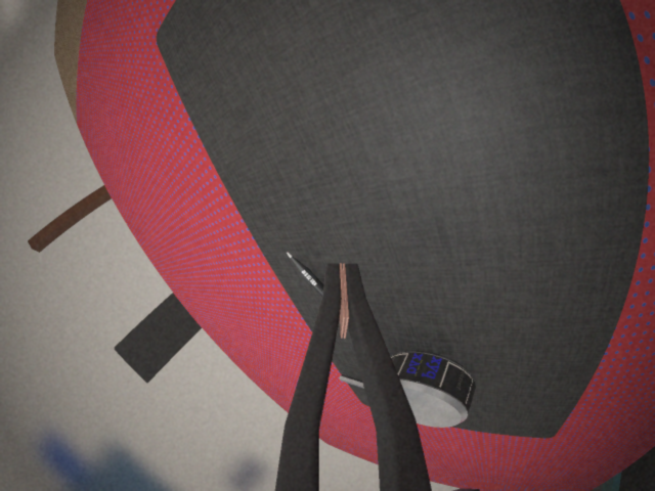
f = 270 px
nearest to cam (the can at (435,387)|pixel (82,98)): The can at (435,387)
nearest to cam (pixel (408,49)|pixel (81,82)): Pixel (408,49)
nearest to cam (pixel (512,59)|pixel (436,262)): Pixel (512,59)
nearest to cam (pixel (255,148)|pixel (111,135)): Pixel (255,148)
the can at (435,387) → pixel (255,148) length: 203 mm
